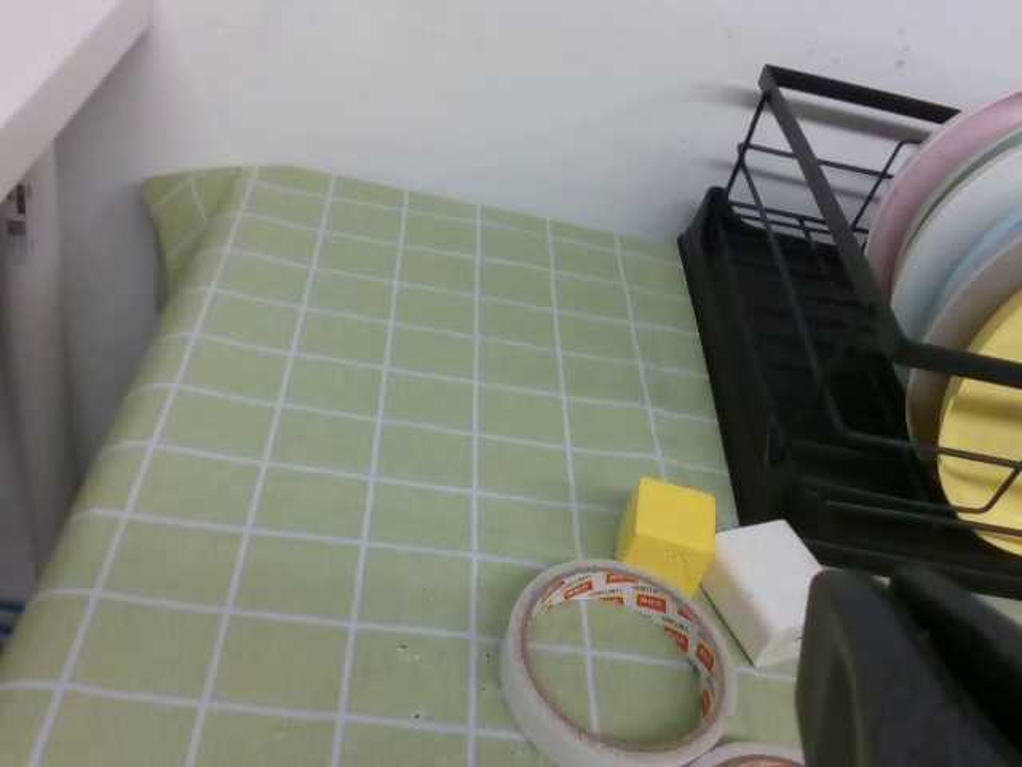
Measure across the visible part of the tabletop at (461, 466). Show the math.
Actual span: about 31.3 cm
Edge pixels: (91, 466), (725, 466)
Apparent span = 725 - 91 = 634 px
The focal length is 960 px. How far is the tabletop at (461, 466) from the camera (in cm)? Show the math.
Distance = focal length * actual span / apparent span = 960 * 31.3 / 634 = 47.4 cm
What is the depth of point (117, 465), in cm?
41.3
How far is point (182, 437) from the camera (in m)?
0.438
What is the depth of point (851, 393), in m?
0.570
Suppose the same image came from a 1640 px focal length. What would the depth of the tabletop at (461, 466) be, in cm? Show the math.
Distance = focal length * actual span / apparent span = 1640 * 31.3 / 634 = 81.0 cm
